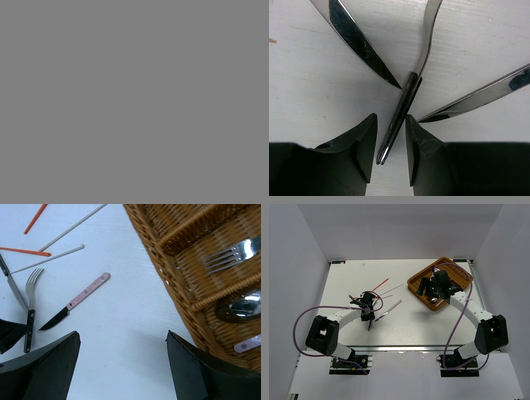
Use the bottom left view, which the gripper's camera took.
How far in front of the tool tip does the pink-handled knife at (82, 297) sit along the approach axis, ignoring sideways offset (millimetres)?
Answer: 160 millimetres
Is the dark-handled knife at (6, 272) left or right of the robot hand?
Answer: Left
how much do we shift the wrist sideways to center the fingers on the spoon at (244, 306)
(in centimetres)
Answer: 14.7 centimetres to the right
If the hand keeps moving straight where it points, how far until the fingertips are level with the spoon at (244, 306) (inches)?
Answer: 2.6 inches
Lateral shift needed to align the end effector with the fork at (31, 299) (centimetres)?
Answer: 22.8 centimetres to the left
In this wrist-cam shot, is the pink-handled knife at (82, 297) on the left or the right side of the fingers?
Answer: Left
